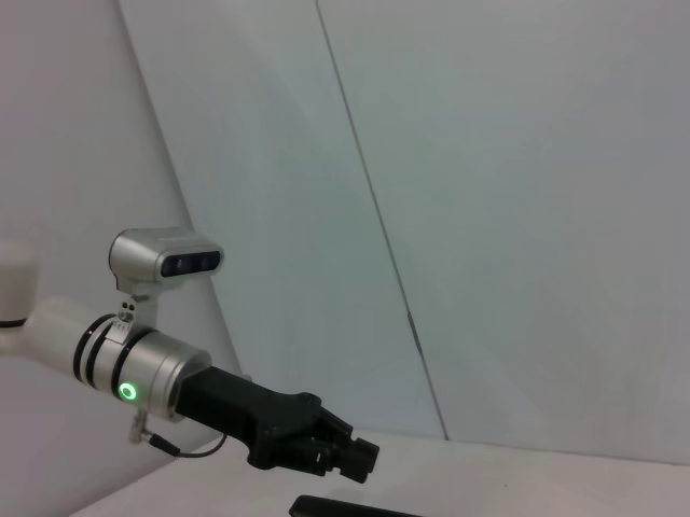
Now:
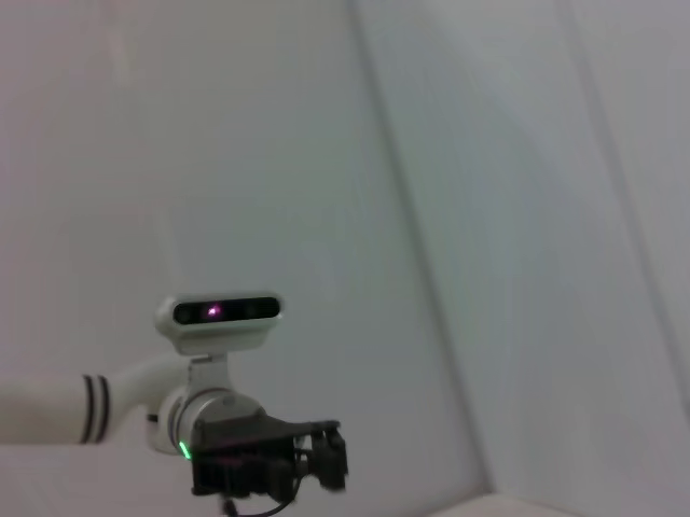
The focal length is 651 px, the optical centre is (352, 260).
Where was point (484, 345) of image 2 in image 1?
[239, 285]
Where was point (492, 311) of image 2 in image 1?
[244, 252]
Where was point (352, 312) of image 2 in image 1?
[99, 264]
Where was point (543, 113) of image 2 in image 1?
[276, 57]
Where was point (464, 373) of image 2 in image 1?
[222, 314]
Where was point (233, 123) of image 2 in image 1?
out of view
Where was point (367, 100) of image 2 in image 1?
[98, 38]
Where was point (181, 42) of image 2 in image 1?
out of view
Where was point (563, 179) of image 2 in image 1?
[297, 121]
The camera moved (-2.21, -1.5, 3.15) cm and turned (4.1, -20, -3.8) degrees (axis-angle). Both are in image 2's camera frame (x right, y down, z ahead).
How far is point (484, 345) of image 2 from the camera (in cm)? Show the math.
Match in image 1: (239, 285)
Lens distortion: small
Without the rotation = (239, 285) rotated by (-4.1, 20, 3.8) degrees = (466, 332)
Parallax in x = 466 - 484 = -18 px
Pixels from centre = 466 - 352 = 114 px
Depth = (focal length * move right - pixels from centre * move ahead) / parallax = (651 * (-2.21) - 114 * 3.15) / (-18) = (-1438.71 - 359.1) / (-18) = -1797.81 / (-18) = 99.9 cm
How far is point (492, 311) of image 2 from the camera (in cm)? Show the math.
Match in image 1: (244, 252)
Lens distortion: small
Without the rotation = (244, 252) rotated by (-4.1, 20, 3.8) degrees = (473, 300)
Parallax in x = 473 - 492 = -19 px
Pixels from centre = 473 - 352 = 121 px
Depth = (focal length * move right - pixels from centre * move ahead) / parallax = (651 * (-2.21) - 121 * 3.15) / (-19) = (-1438.71 - 381.15) / (-19) = -1819.86 / (-19) = 95.8 cm
